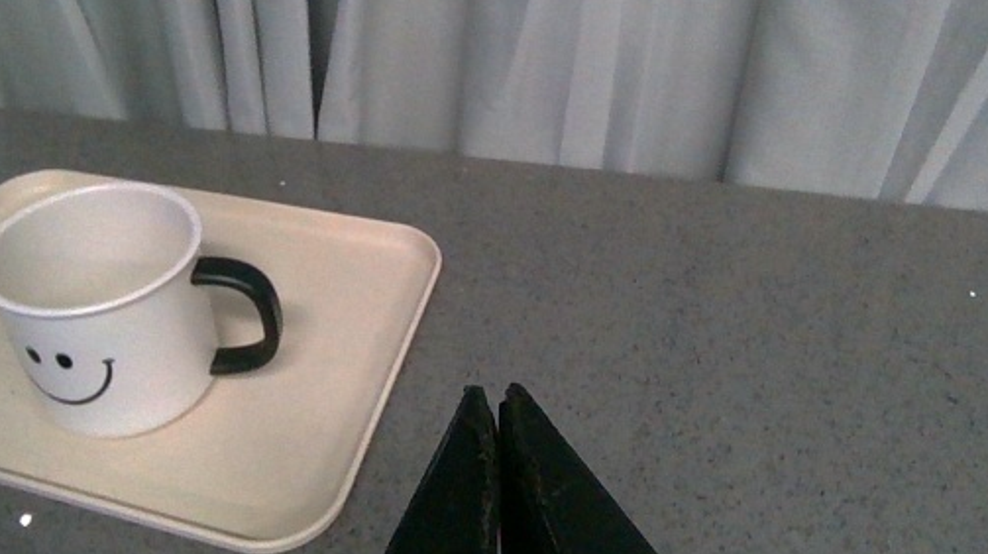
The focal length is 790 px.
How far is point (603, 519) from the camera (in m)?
0.07
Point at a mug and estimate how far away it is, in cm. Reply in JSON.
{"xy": [93, 274], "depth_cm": 37.7}
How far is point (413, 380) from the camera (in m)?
0.40
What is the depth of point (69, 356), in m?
0.32
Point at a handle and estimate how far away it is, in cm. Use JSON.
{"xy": [217, 272], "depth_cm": 34.3}
